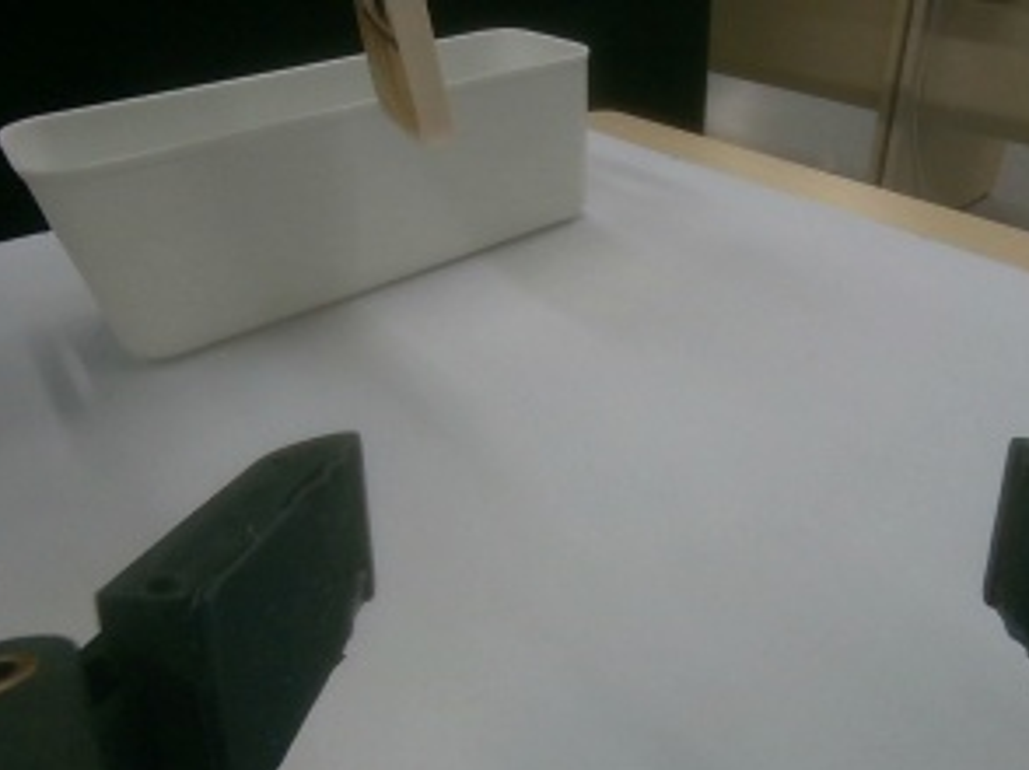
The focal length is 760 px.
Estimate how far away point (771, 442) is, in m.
0.294
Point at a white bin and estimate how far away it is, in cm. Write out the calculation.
Position in the image: (302, 180)
Endpoints: (67, 251), (585, 67)
Apparent span = √((585 − 67)² + (251 − 67)²) = 550 px
True span ≈ 26.3 cm
Distance = focal length × true span / apparent span = 760 × 26.3 / 550 = 36.3 cm
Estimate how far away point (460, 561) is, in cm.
25.2
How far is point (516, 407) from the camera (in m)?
0.318
